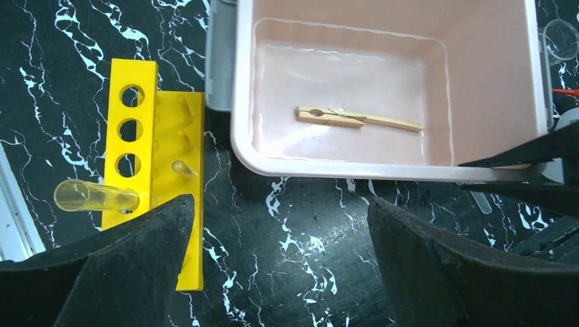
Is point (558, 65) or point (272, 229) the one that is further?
point (558, 65)

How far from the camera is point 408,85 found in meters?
0.416

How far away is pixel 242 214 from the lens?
14.15 inches

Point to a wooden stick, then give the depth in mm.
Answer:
(360,117), 387 mm

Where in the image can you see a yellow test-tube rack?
(140,135)

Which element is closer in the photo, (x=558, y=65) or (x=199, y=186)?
(x=199, y=186)

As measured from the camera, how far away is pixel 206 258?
346 millimetres

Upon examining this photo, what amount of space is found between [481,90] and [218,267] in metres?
0.366

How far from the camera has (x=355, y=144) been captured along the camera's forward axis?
0.391 m

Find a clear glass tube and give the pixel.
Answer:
(95, 197)

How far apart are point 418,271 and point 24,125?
0.419 meters

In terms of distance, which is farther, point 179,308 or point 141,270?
point 179,308

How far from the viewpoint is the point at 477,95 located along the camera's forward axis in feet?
1.103

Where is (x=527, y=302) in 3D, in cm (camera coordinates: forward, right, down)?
(5.3, 4.4, 2.5)

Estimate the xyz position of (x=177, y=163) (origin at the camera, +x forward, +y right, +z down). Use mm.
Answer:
(270, -97, -3)

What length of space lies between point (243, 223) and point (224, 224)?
0.022 meters

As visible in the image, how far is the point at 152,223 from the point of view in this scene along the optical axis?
10.4 cm

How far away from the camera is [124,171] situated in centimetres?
34.2

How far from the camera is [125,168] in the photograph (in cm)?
34.2

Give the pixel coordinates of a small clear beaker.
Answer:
[563,37]

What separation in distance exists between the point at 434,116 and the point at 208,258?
34.5 centimetres
